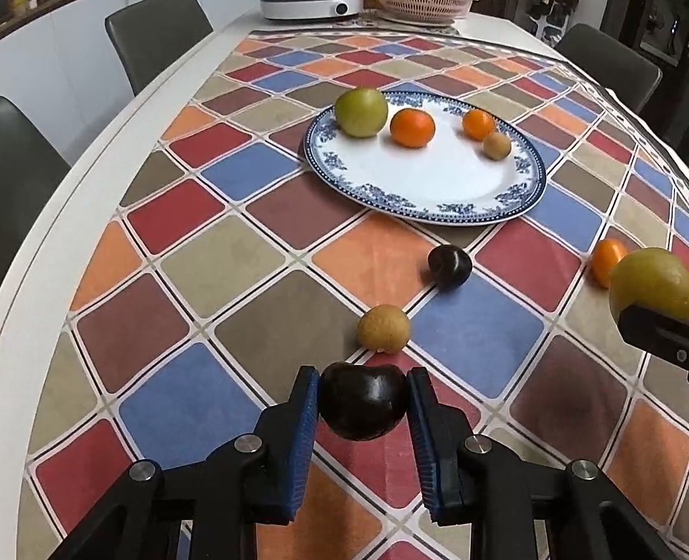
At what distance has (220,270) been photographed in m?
0.225

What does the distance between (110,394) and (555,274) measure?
300 mm

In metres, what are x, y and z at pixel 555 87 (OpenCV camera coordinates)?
(0.360, -0.337, 0.477)

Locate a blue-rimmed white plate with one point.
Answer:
(425, 182)

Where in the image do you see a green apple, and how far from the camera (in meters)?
(361, 112), 0.287 meters

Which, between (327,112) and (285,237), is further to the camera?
(327,112)

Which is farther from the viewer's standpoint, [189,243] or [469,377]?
[189,243]

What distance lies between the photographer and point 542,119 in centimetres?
37.8

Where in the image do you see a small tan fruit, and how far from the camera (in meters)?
[496,145], 0.290 meters

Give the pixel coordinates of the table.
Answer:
(93, 170)

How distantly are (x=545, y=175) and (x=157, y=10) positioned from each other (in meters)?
0.940

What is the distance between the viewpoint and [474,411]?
0.169 meters

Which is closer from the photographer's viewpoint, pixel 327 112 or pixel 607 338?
pixel 607 338

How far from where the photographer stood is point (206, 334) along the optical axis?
197mm

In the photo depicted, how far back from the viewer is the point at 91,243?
243mm

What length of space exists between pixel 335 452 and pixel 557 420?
0.122 m

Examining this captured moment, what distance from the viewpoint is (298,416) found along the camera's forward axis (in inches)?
3.56

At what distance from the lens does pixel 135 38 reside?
1.889 ft

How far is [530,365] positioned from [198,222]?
24.6cm

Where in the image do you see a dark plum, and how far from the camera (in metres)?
(364,402), 0.105 metres

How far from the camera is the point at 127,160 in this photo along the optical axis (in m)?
0.315

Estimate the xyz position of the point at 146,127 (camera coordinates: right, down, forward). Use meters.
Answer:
(-0.242, -0.185, 0.360)
